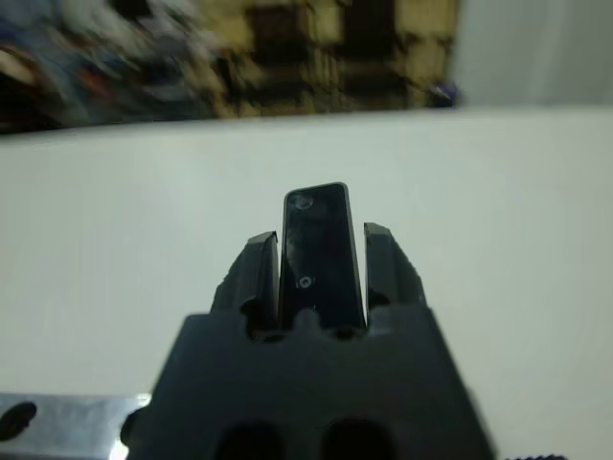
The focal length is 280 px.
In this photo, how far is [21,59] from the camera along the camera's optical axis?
1.404 meters

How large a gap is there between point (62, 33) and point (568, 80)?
4303mm

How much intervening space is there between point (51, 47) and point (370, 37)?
9.675 feet

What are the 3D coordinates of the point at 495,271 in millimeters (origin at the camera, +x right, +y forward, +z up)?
(138, 219, -20)

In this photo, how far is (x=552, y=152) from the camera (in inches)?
13.88

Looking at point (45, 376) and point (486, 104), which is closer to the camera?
point (45, 376)

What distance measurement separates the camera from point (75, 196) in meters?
0.352

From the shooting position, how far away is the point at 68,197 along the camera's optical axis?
1.152 feet

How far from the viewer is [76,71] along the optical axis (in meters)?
2.666

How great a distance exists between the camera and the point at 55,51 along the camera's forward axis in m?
2.570

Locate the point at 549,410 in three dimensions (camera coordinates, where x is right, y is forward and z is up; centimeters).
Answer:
(12.3, 14.7, -8.7)

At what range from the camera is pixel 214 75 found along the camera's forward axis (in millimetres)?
2406

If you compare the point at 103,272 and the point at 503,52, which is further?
the point at 503,52

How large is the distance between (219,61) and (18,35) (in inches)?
78.48

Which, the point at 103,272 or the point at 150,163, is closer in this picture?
the point at 103,272

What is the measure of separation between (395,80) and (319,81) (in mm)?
594

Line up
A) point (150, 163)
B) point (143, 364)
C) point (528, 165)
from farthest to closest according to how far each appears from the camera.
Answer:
point (150, 163) > point (528, 165) > point (143, 364)

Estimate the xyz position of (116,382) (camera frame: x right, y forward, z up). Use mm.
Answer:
(-124, 175, -85)

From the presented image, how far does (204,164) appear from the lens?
1.292 ft

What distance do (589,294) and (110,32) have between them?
11.845 ft

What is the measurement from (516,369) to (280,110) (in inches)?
105.75

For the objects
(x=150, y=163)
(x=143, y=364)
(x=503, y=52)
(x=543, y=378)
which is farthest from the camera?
(x=503, y=52)

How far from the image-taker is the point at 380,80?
2209mm
